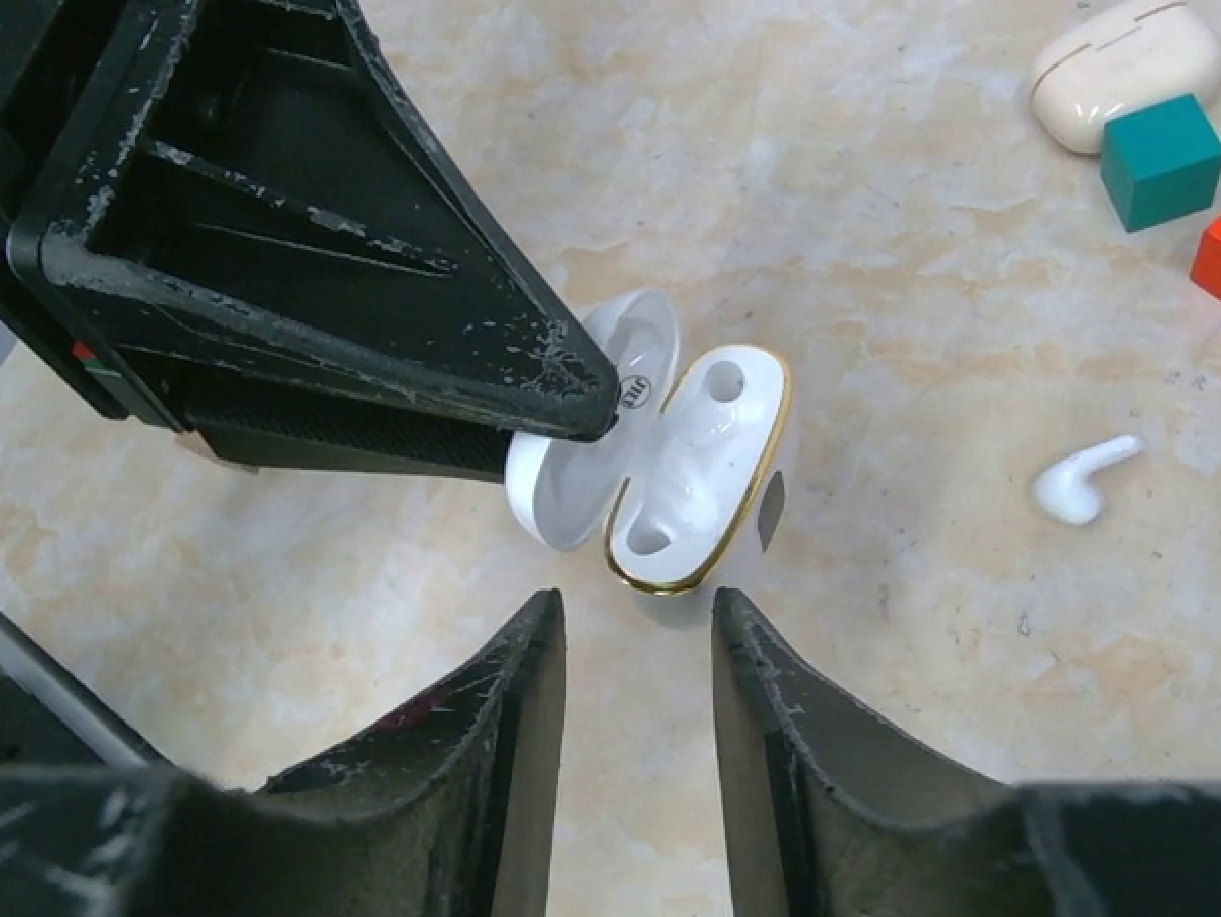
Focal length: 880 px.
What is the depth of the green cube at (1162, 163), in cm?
27.0
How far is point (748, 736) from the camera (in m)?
0.089
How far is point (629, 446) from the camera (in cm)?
15.9
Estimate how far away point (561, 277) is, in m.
0.351
